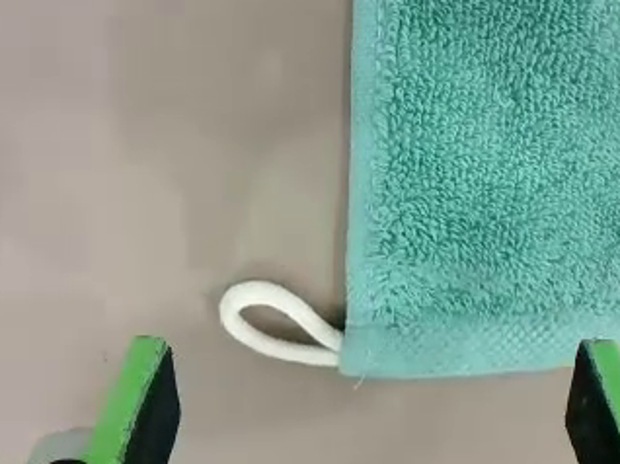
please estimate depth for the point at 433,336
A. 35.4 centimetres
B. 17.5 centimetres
B
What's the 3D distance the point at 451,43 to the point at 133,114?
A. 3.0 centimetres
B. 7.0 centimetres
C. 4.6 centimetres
B
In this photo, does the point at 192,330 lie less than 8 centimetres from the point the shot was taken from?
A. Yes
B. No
B
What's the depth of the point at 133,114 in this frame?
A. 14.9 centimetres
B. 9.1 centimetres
A
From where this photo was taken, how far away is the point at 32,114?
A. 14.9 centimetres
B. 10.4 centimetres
A
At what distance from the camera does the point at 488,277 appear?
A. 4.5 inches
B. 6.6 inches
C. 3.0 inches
B
